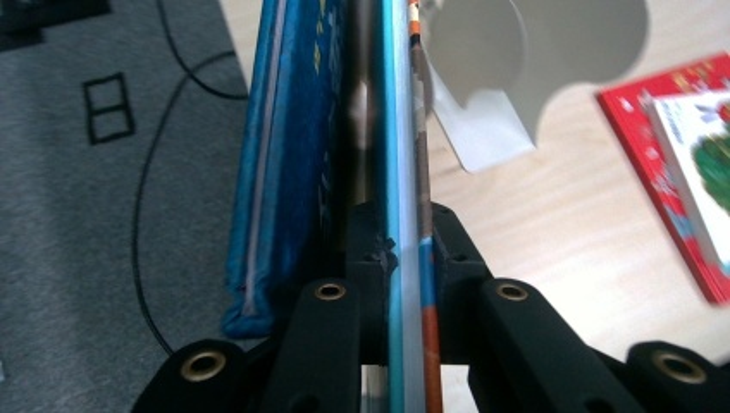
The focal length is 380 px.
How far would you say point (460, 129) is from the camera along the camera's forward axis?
39.8cm

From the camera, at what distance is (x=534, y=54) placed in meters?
0.34

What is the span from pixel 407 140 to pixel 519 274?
31.8cm

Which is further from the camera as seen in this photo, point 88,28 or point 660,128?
point 88,28

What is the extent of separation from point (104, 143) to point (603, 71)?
46.17 inches

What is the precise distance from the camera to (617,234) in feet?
1.25

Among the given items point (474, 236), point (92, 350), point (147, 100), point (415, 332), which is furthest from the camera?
point (147, 100)

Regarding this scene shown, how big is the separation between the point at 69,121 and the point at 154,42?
329mm

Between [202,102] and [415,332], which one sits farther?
[202,102]

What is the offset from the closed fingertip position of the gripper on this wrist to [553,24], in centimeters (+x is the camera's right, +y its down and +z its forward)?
(14.9, -16.1, 19.9)

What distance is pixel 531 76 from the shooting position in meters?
0.36

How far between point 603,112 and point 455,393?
1.118 feet

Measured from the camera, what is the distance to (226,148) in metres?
1.04

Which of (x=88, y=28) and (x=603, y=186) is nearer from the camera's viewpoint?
(x=603, y=186)

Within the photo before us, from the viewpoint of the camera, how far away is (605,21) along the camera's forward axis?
0.886 feet

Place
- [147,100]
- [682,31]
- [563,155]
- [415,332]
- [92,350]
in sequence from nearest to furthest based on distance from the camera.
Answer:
[415,332] → [563,155] → [682,31] → [92,350] → [147,100]

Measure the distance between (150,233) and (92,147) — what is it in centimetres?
30.6

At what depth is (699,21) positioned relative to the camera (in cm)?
46.0

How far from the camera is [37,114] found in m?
1.04

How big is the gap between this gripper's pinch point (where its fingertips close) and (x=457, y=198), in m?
0.28

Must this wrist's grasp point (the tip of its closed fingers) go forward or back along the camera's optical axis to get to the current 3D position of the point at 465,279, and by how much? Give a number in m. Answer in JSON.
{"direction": "back", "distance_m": 0.035}

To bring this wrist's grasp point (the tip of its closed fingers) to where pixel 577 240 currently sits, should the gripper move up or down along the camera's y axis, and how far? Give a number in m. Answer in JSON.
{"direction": "down", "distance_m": 0.026}

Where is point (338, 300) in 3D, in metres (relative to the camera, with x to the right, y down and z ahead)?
(-0.005, 0.017, 0.070)

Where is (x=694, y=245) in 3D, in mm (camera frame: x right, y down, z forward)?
(331, 39, 373)

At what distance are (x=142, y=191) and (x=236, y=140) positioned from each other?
0.28 metres

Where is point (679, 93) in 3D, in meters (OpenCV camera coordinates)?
(0.353, -0.127, 0.417)

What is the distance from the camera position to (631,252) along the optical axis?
0.38 metres
